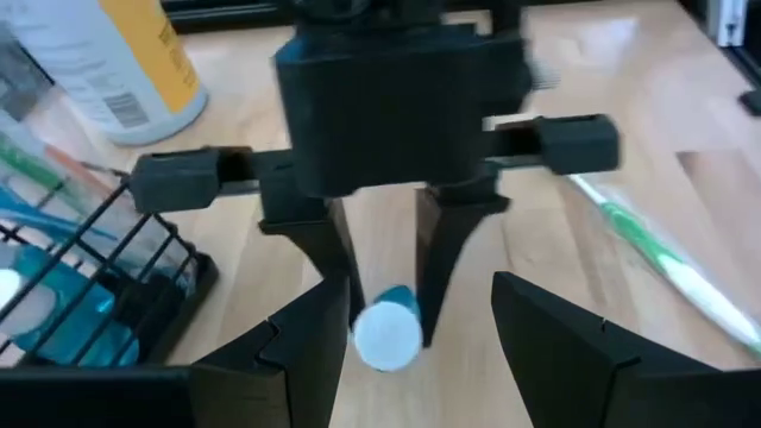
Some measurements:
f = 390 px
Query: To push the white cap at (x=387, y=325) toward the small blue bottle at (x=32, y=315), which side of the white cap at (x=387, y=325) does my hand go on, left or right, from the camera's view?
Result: Right.
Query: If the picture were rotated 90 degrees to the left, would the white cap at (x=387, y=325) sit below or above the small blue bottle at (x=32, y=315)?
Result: Above.
